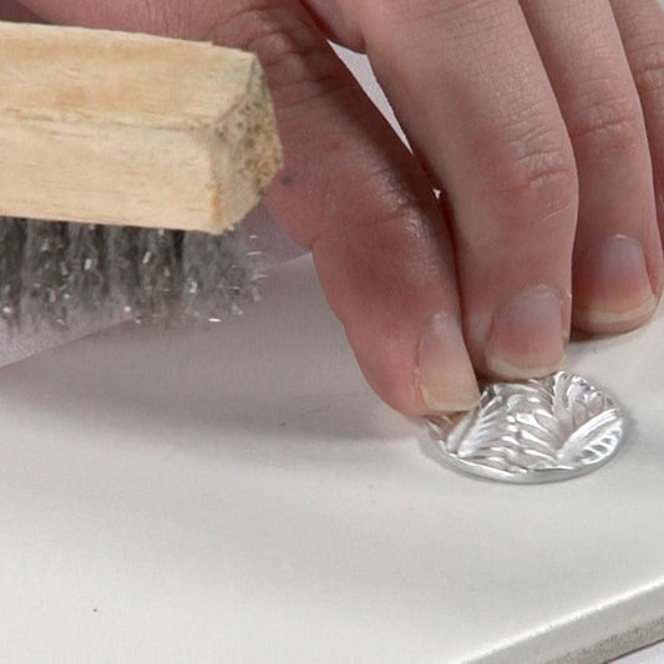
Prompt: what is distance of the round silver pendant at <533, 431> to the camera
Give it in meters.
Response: 0.238

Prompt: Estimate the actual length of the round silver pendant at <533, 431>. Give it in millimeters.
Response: 23

